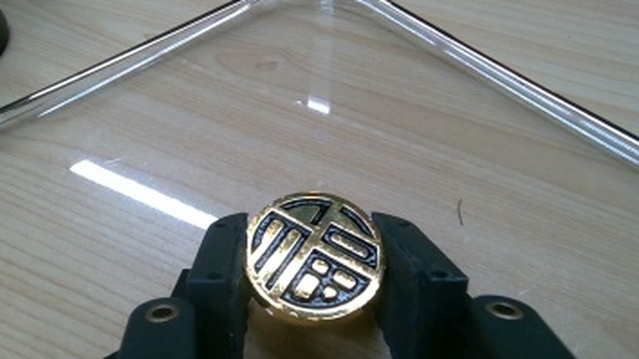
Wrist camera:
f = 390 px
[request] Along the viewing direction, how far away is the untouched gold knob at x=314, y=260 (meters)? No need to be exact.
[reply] 0.08 m
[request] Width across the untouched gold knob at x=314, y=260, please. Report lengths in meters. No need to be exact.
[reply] 0.03 m
